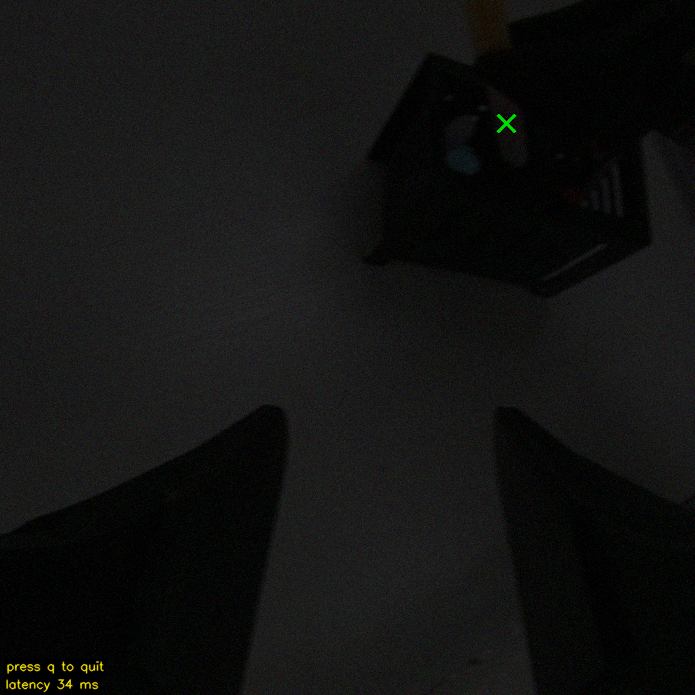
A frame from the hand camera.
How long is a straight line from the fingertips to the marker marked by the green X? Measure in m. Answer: ~0.280m
